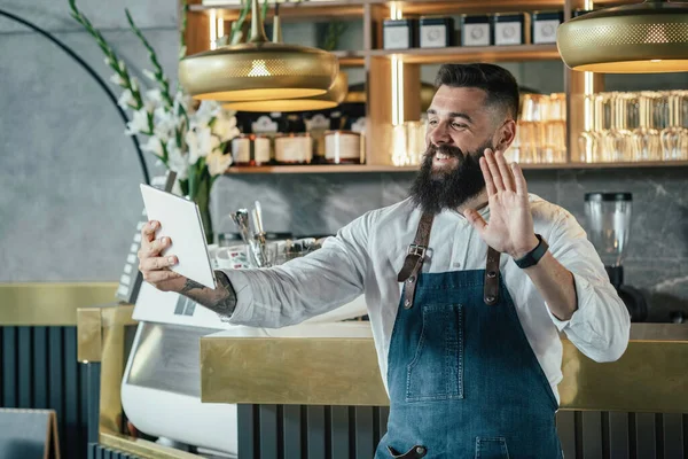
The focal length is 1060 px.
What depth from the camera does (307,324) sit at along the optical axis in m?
2.62

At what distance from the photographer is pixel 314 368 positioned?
92.8 inches

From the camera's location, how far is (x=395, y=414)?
2051 mm

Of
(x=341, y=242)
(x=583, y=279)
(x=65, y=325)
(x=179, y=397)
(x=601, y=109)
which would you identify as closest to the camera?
(x=583, y=279)

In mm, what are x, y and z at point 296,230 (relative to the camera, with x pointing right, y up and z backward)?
(-213, -3, -4738)

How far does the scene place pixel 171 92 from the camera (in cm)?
470

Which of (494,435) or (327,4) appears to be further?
(327,4)

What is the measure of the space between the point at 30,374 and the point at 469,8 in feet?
8.25

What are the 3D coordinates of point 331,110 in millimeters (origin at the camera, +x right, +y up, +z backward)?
(-51, 502, -4480)

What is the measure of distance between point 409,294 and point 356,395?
39 centimetres

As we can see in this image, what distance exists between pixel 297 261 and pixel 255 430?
1.56 feet

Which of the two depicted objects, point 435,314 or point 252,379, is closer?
point 435,314

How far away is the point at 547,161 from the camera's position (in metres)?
4.17

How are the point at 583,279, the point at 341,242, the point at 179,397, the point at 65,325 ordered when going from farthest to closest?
the point at 65,325 → the point at 179,397 → the point at 341,242 → the point at 583,279

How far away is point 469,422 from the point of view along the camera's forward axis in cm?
196

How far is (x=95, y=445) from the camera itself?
3.32 m

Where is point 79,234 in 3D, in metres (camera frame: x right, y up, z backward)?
(-1.23, -0.02, -4.95)

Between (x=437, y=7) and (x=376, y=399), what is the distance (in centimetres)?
240

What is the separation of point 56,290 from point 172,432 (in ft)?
6.80

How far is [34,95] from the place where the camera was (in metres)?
4.93

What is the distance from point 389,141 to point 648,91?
1.05 meters

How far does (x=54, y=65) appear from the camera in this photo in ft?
16.1
